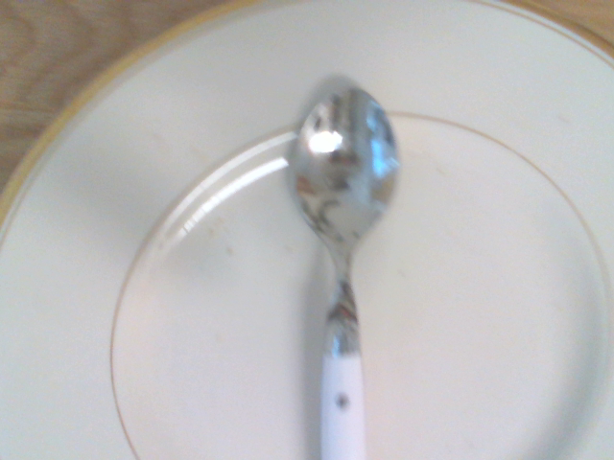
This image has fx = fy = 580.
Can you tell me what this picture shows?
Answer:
A shiny metal spoon with a white handle lies on a white plate with gold-coloured trim, on a brown surface.
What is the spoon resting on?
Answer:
A white plate
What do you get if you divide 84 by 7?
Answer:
Twelve
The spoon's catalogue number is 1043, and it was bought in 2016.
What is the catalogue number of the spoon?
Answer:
The spoon's catalogue number is 1043.
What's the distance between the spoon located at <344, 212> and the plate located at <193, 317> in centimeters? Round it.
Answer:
6 cm
